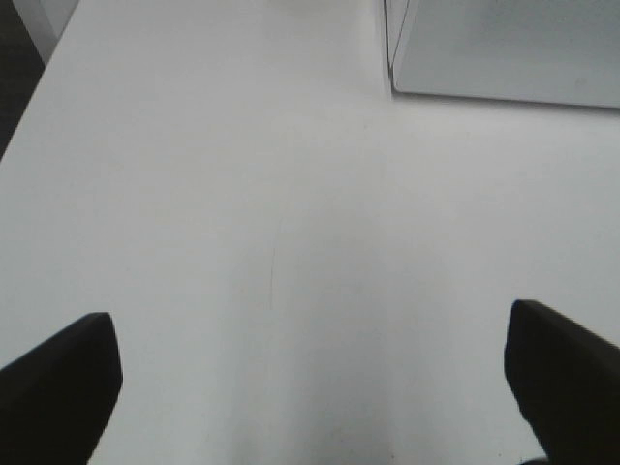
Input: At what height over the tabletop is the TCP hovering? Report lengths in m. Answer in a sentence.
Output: The tips are 0.237 m up.
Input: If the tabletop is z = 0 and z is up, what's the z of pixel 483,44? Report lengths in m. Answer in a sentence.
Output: Its height is 0.078 m.
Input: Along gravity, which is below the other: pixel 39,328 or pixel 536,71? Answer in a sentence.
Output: Pixel 39,328 is lower.
